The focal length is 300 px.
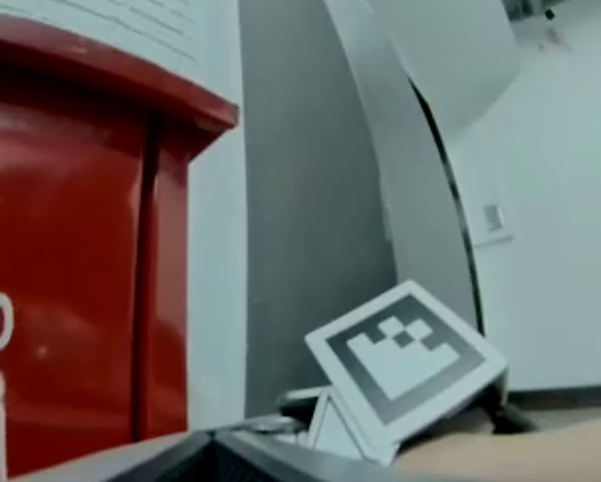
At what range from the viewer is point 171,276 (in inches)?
3.93

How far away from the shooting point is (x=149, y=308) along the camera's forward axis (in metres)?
0.090

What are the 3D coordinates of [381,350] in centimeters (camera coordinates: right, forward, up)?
(3.7, 12.9, -4.6)

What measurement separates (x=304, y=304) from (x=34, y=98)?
295mm

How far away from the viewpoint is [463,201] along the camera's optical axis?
2.642m

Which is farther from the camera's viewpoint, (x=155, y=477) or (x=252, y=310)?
(x=252, y=310)

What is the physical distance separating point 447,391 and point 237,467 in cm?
8.2

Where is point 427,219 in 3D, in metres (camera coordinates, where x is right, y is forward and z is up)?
(0.162, 0.397, 0.029)

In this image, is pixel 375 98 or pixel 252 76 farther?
pixel 252 76

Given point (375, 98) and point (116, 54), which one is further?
point (375, 98)

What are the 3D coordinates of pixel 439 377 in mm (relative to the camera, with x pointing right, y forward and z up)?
(57, 112, -50)

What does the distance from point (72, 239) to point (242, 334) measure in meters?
0.318

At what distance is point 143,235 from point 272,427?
10.3 cm

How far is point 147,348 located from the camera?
85mm

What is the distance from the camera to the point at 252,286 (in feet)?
1.257

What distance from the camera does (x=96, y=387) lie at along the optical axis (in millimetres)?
68

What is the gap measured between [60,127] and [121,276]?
0.060m

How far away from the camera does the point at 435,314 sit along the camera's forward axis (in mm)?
138

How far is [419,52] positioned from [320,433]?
115.27 inches

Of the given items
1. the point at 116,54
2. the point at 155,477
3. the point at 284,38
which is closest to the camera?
the point at 155,477

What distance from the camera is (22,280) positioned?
0.060 metres

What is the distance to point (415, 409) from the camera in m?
0.104

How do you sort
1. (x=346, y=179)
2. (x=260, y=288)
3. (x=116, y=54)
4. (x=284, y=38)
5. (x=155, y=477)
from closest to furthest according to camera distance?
(x=155, y=477), (x=116, y=54), (x=346, y=179), (x=260, y=288), (x=284, y=38)
